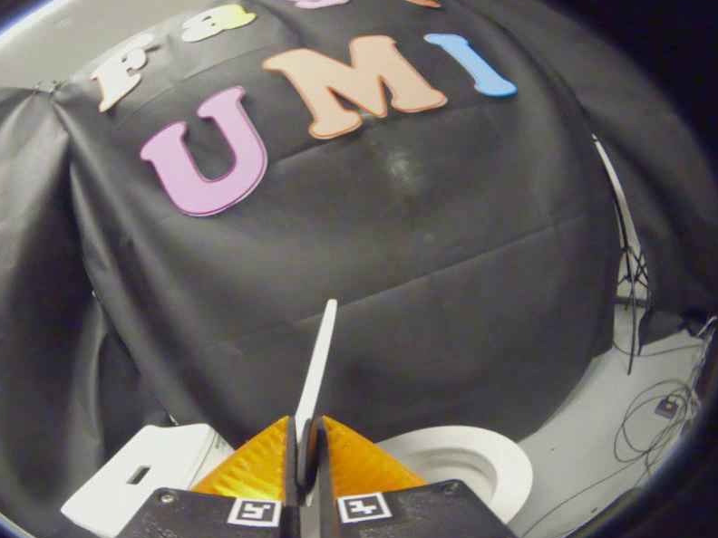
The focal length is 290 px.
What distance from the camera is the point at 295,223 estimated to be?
20.80 inches

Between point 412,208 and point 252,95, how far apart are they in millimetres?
455

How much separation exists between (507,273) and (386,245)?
269 mm

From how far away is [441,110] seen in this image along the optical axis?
53.4cm

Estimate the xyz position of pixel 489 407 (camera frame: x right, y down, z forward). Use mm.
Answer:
(329, 362, 573)

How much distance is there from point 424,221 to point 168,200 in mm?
542

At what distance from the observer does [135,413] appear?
1.298ft

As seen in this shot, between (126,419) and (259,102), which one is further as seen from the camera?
(259,102)

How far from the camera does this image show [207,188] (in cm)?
52.1

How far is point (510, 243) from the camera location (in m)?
0.556

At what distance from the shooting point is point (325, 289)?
1.742 feet

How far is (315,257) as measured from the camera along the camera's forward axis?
530 mm

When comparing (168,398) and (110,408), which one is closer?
(110,408)

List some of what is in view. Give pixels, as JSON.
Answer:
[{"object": "thin black stand", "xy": [628, 264]}, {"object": "white toilet lid", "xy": [510, 471]}]

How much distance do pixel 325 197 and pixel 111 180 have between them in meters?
0.570

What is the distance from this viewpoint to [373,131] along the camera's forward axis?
0.527m

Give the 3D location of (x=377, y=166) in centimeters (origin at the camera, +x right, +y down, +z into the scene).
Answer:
(4.2, -22.6, 53.1)

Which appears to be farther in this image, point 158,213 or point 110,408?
point 158,213
